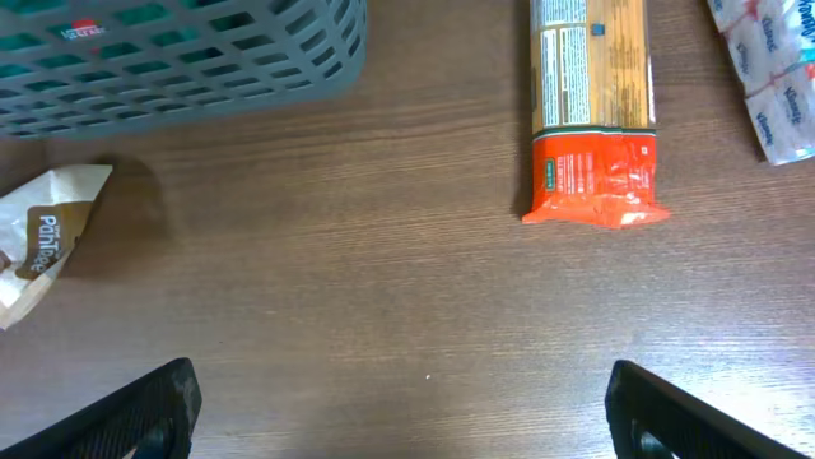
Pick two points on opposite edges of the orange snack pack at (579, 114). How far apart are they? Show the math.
Physical size: about 8.6 cm
Edge pixels: (534, 114), (653, 114)
Size in the image = 653 - 534 = 119 px
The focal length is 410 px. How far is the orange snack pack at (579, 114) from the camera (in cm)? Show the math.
Distance from the camera = focal length * physical size / size in the image = 410 * 8.6 / 119 = 29.6 cm
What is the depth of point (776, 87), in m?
0.278
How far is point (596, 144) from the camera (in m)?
0.291
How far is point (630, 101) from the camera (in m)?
0.300
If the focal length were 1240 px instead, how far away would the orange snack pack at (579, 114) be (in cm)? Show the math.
Distance from the camera = focal length * physical size / size in the image = 1240 * 8.6 / 119 = 89.6 cm
